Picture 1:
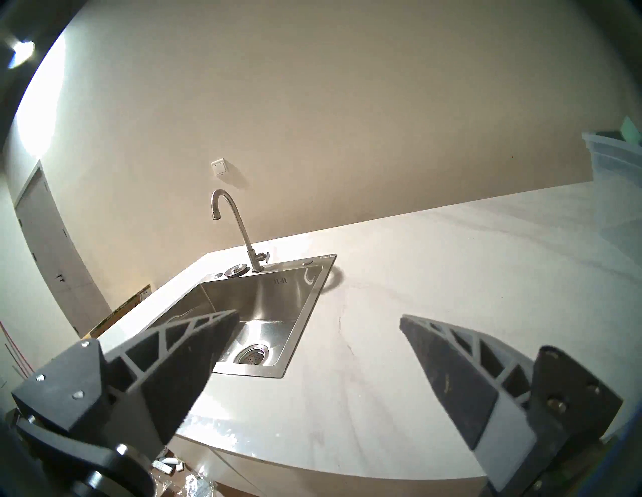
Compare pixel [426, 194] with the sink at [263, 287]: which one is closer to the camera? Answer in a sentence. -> That's the sink at [263, 287].
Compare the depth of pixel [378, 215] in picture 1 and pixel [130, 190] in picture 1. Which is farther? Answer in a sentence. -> Pixel [130, 190] in picture 1 lies farther out.
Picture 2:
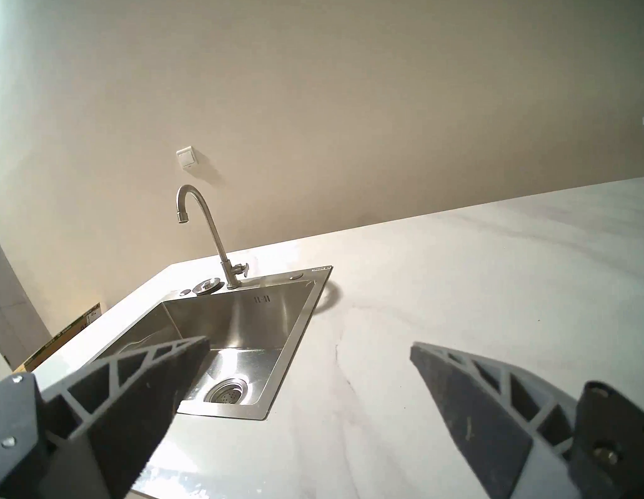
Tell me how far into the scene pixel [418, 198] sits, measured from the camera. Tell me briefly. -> Roughly 1.165 meters.
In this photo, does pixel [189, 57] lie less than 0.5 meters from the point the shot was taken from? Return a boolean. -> False
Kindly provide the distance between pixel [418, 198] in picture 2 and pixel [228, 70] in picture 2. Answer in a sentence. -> It comes to 0.869 meters.
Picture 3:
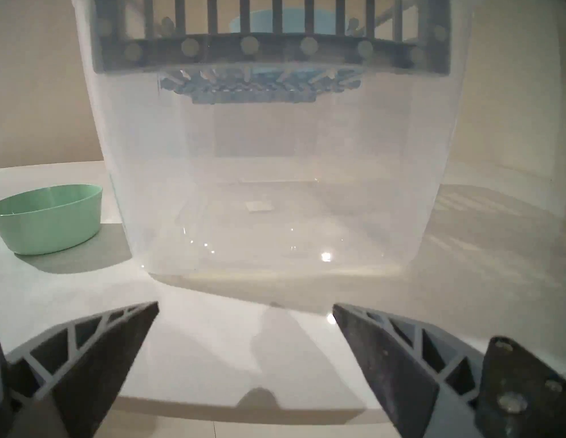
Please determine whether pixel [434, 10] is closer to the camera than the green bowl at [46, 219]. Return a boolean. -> True
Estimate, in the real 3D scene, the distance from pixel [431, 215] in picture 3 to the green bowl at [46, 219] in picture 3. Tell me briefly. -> 0.431 meters or so.
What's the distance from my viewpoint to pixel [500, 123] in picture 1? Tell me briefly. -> Somewhere near 0.920 meters.
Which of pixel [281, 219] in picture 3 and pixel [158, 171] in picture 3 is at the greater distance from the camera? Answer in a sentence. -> Pixel [281, 219] in picture 3 is the more distant one.
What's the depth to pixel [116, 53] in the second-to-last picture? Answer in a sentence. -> That's 1.112 meters.
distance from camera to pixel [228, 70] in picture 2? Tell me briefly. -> About 1.089 meters.
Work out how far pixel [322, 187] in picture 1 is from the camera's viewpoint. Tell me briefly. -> About 1.202 meters from the camera.
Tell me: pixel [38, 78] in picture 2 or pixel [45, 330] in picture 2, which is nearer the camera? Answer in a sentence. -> Pixel [38, 78] in picture 2 sits closer.
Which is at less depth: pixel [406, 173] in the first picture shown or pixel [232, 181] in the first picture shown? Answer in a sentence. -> The nearer one is pixel [406, 173] in the first picture shown.
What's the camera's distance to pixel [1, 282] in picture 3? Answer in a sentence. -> That's 0.174 meters.
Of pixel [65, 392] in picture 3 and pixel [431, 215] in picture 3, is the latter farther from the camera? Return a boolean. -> True
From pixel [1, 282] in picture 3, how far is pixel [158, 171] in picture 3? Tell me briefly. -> Just about 0.172 meters.
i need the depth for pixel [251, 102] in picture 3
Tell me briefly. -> 0.158 meters from the camera.
